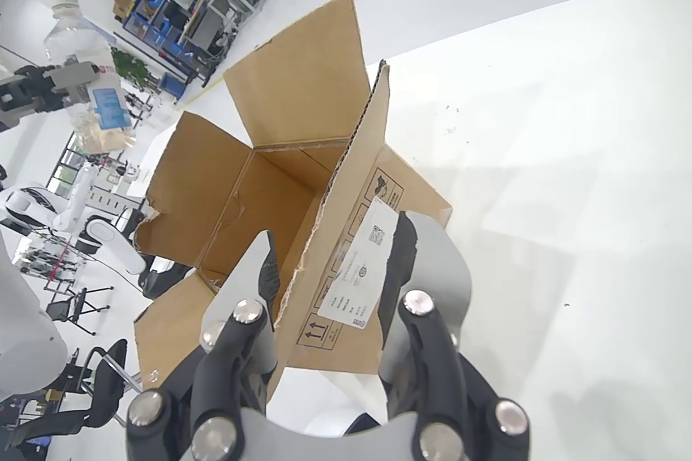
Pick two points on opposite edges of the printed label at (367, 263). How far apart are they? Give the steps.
True size ≈ 12.7 cm
Opposite edges: (339, 322), (394, 210)
Apparent size = sqrt((394 - 339)^2 + (322 - 210)^2) = 125 px
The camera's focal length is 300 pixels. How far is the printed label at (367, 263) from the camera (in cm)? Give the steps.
Distance from the camera = focal length * true size / apparent size = 300 * 12.7 / 125 = 30.5 cm
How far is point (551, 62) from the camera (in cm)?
35.3
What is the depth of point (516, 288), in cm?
30.3
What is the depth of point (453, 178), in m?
0.402
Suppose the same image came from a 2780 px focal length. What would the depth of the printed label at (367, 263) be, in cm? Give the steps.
Distance from the camera = focal length * true size / apparent size = 2780 * 12.7 / 125 = 282.4 cm
